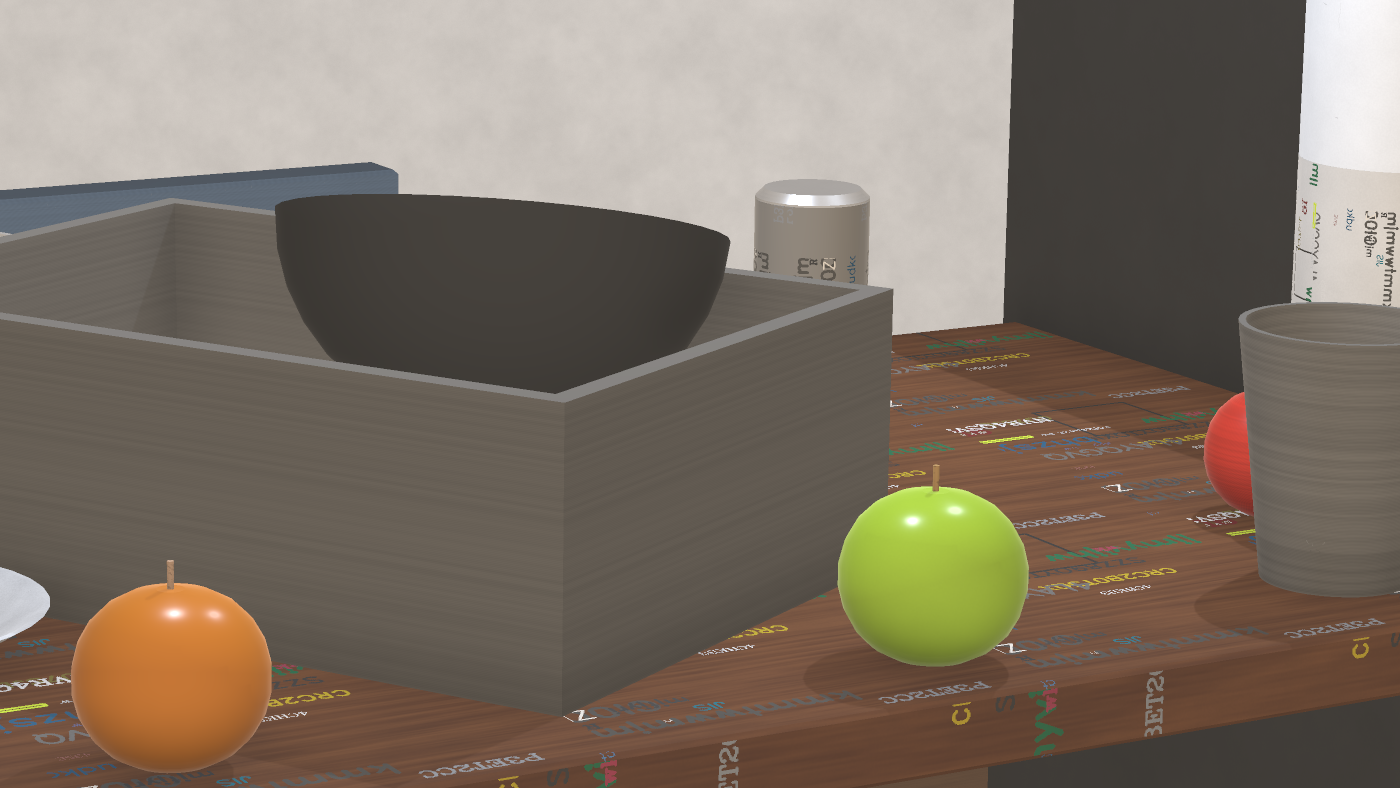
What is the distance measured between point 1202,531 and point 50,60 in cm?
267.0

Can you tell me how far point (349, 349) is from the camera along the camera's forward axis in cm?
161.2

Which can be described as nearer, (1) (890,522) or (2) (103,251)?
(1) (890,522)

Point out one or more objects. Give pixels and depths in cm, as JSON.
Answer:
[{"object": "bowl", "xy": [496, 285], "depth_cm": 156.6}]

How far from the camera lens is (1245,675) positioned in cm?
158.7

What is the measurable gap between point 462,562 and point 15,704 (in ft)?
0.573

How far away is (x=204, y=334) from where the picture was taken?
1856 millimetres

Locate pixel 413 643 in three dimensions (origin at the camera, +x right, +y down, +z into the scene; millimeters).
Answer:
(-109, 95, 1515)

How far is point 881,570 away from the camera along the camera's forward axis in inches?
60.20

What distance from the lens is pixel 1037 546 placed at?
173.9cm

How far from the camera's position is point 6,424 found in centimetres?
159.8

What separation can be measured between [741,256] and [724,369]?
277.6 cm

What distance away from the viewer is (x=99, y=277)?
1809 mm

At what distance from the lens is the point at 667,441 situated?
1.529 m

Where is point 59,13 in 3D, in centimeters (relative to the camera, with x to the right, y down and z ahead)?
(-67.9, -40.3, 423.3)

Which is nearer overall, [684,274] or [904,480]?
[684,274]

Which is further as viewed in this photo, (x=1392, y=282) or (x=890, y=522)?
(x=1392, y=282)

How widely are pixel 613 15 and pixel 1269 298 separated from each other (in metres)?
2.314
